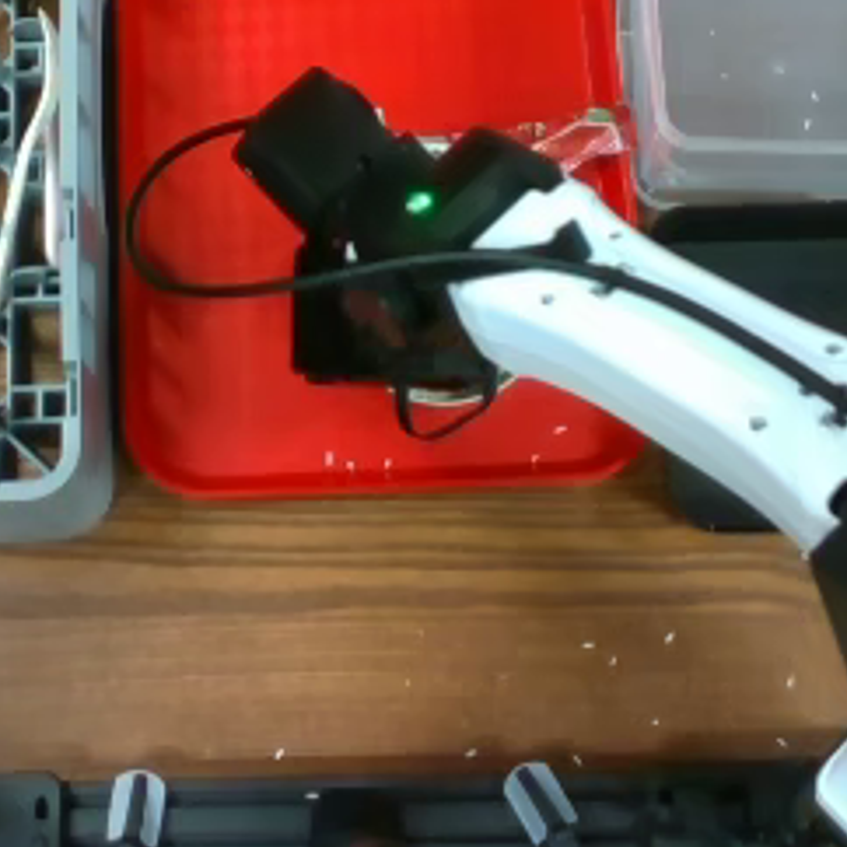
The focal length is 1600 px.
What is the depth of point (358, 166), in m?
0.66
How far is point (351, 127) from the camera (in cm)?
66.7
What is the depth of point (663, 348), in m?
0.52
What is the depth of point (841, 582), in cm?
43.6
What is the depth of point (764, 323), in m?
0.51
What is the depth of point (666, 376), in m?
0.51
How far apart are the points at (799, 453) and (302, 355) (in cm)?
33.2
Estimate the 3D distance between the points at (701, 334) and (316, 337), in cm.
28.5
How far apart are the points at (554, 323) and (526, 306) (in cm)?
1.3
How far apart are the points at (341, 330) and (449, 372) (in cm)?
5.6
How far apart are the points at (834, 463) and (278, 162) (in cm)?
29.4
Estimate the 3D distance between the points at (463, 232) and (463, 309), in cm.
2.8
